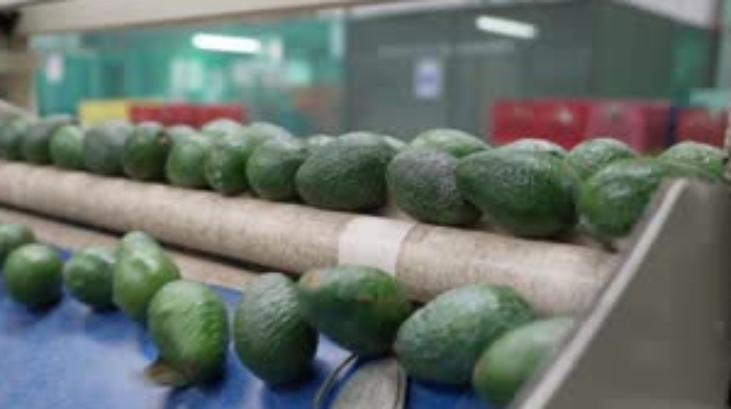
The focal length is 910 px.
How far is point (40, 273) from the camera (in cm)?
97.7
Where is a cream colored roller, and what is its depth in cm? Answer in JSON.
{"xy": [283, 232], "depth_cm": 87.6}
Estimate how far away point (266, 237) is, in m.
0.890
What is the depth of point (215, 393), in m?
0.784
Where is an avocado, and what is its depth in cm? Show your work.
Position in the image: (459, 332)
Opposite edges: (400, 363), (517, 295)
Apparent size = √((517 − 400)² + (363 − 295)²) = 135 px
Actual size ≈ 10.1 cm
Depth = focal length × actual size ÷ apparent size = 910 × 10.1 ÷ 135 = 68.1 cm
